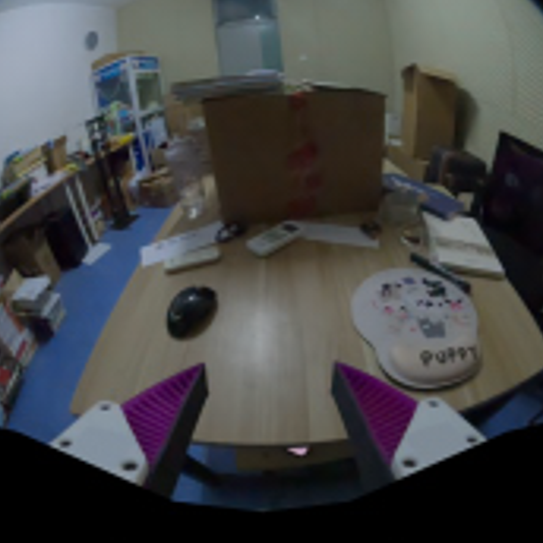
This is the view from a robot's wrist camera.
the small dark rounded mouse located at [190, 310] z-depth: 42 cm.
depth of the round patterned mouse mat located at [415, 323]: 38 cm.
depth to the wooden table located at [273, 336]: 40 cm.
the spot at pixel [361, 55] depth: 276 cm.
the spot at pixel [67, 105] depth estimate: 203 cm.
